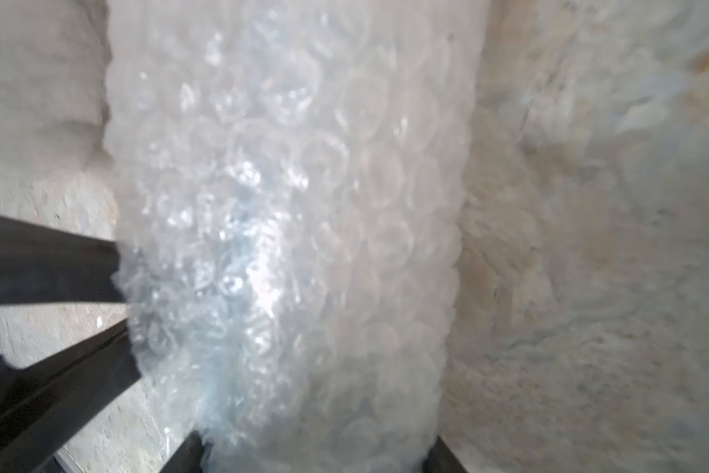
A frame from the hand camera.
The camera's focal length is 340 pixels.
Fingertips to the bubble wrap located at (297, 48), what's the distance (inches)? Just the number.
4
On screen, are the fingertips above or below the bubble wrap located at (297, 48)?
below
